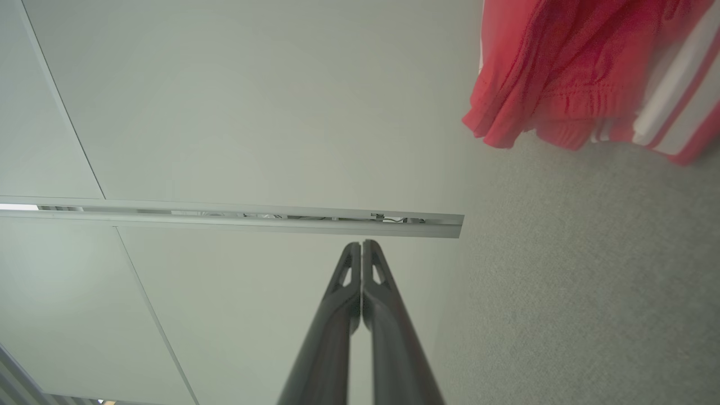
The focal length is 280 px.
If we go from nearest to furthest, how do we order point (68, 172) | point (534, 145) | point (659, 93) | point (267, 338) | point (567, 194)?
1. point (659, 93)
2. point (567, 194)
3. point (534, 145)
4. point (68, 172)
5. point (267, 338)

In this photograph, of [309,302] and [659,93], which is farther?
[309,302]

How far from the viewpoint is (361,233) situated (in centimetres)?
75.2

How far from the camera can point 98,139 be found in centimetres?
66.6

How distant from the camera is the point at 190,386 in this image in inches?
41.35

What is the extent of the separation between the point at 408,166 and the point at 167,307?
87.7cm

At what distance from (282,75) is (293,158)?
18.1 centimetres

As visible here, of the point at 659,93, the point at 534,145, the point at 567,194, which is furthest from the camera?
the point at 534,145

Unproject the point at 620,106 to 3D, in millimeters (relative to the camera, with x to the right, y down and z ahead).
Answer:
(123, -56, 126)

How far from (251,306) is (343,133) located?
23.92 inches

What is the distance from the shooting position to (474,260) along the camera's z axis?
1.188 ft

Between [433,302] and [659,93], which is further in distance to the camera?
[433,302]

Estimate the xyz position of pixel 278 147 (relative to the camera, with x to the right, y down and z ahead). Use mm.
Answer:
(-196, -185, 667)

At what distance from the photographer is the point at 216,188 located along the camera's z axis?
28.25 inches

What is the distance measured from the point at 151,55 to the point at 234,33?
0.20 metres

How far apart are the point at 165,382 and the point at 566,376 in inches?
53.06

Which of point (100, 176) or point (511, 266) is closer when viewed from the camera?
point (511, 266)

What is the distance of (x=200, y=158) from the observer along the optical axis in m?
0.68

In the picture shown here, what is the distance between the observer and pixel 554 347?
0.19 m

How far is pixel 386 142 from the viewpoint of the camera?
65.2 cm

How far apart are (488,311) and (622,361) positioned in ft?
0.54

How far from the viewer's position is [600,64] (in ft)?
0.42

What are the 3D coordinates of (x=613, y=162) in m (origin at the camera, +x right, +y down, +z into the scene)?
(0.147, -0.036, 0.157)
